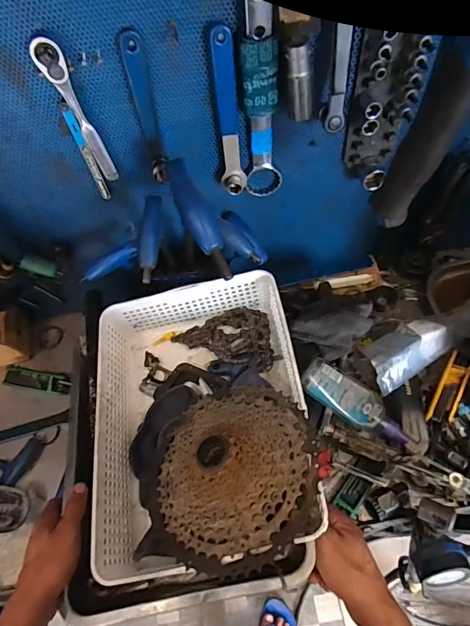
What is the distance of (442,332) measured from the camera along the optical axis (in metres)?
0.609

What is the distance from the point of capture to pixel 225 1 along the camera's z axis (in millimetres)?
396

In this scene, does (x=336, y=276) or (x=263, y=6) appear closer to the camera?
(x=263, y=6)

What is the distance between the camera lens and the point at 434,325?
615mm

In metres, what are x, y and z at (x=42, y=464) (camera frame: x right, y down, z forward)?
(-0.290, 0.230, 0.615)

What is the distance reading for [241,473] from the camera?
1.290ft

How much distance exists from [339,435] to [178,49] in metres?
0.512

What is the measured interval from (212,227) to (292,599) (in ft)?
3.869

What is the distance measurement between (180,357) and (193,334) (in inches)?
1.53

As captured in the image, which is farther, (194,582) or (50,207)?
(50,207)

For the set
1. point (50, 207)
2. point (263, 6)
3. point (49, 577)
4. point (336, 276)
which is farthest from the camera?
point (336, 276)

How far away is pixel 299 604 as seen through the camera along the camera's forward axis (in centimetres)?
115.8

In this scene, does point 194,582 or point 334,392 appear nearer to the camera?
point 194,582

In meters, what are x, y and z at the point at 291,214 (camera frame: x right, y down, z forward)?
(0.088, -0.153, 0.634)

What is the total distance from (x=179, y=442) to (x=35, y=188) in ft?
1.209

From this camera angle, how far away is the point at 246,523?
0.379 m

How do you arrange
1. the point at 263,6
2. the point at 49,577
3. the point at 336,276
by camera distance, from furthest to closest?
the point at 336,276 → the point at 49,577 → the point at 263,6

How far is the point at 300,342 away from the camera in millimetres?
617

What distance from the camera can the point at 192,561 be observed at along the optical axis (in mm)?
385

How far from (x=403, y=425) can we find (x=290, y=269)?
0.308 metres

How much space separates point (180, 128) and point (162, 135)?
0.023 meters

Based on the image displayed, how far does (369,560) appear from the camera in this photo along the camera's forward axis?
42.3 cm

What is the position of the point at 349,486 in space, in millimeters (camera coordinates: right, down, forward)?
(155, 234, 551)
